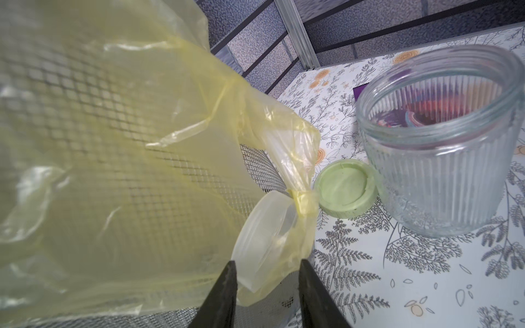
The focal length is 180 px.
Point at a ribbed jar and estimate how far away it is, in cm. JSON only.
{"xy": [437, 158], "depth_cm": 10.6}
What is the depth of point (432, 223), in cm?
15.3
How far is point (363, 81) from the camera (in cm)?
38.7
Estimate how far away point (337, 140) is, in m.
0.322
